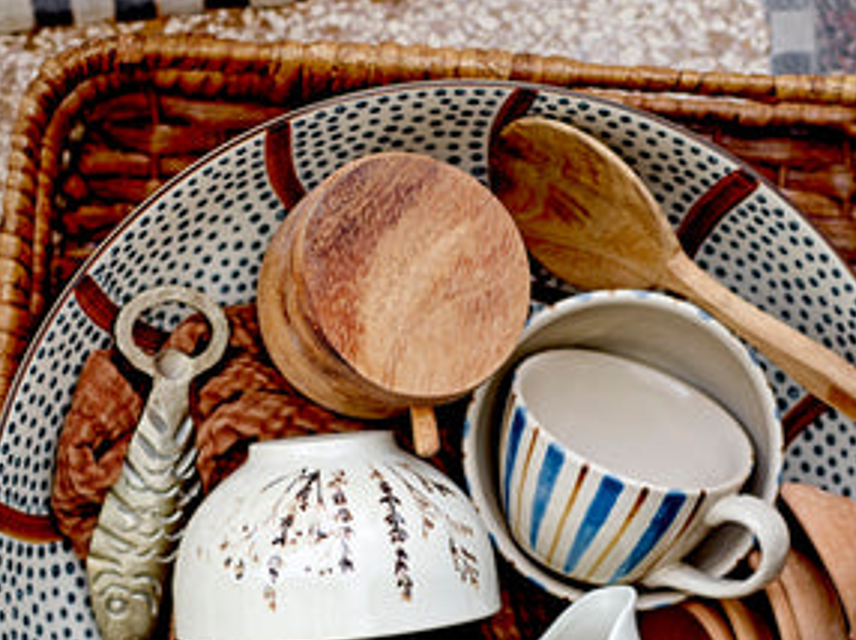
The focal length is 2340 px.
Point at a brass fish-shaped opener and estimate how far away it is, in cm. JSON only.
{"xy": [148, 485], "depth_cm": 89.3}
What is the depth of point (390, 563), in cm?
82.5
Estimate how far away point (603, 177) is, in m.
0.889
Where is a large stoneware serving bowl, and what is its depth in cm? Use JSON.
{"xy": [228, 261], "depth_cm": 93.1}
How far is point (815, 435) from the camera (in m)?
0.936
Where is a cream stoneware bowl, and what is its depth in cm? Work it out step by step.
Pixel: (330, 548)
Edges: (178, 560), (486, 533)
Apparent span = √((486 − 178)² + (560 − 533)²) = 309 px
Real span ≈ 11.0 cm
Distance from the camera = focal length × real span ÷ apparent span = 2340 × 11.0 ÷ 309 = 83.3 cm
